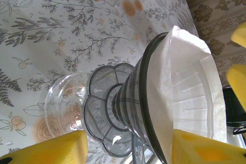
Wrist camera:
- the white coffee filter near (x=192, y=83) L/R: right
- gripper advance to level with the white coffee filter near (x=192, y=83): 7.3 centimetres
